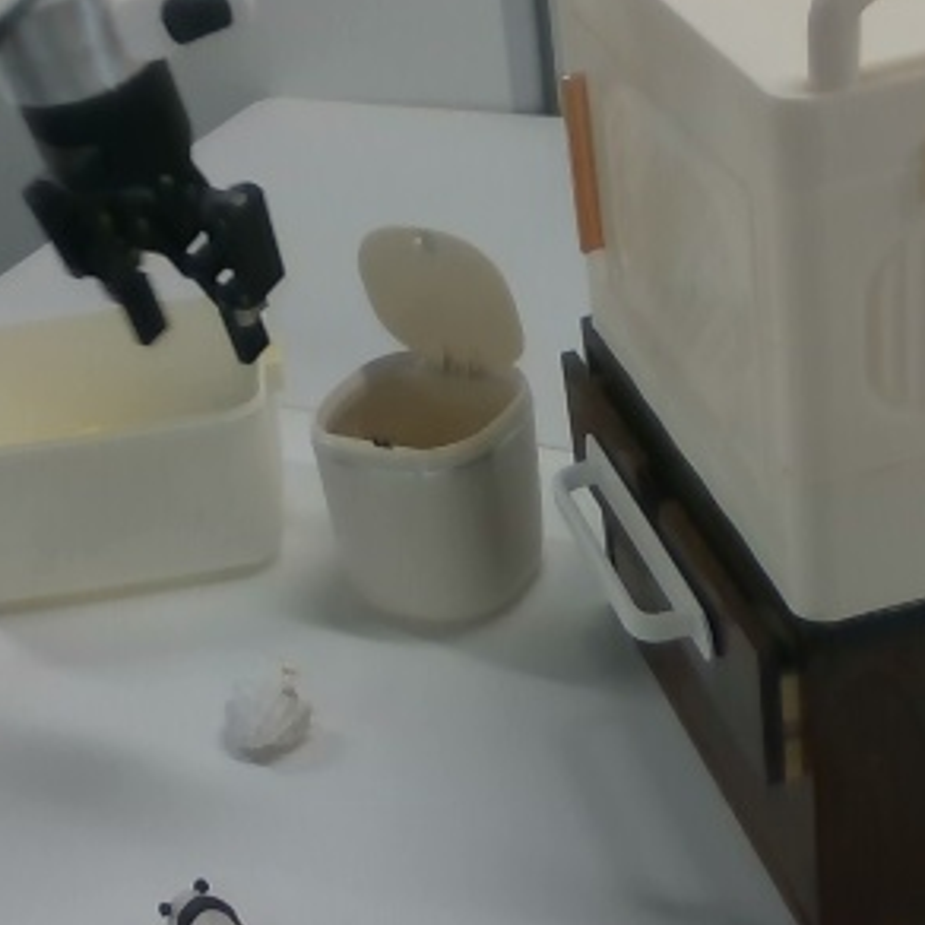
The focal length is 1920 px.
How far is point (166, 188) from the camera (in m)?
0.94
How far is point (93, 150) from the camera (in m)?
0.91
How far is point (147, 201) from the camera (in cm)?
95.4
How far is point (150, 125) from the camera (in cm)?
91.6
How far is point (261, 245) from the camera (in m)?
0.96
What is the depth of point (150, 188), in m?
0.95
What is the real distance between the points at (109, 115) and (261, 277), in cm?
11.4
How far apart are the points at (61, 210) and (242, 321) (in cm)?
11.1
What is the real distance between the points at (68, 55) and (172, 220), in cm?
10.8
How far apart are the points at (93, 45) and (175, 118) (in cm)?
6.7
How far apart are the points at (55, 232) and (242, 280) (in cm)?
12.0
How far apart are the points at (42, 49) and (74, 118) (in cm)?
4.1
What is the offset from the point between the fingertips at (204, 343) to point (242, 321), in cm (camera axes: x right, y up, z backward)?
2.6, 0.7, 4.3
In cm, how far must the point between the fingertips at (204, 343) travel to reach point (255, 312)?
5.1
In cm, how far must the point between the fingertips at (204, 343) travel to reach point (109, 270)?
6.4
